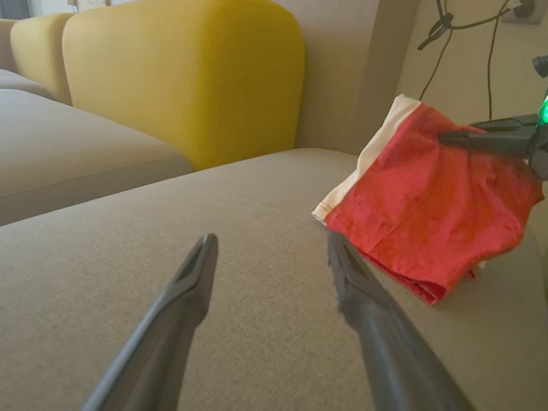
ok so the yellow backrest cushion at pixel (179, 73) and the garment at pixel (419, 206), which one is further away from the camera in this shot
Answer:
the yellow backrest cushion
Give me the width of the garment at pixel (419, 206), please. A rough figure will do.
Answer:
around 135 mm
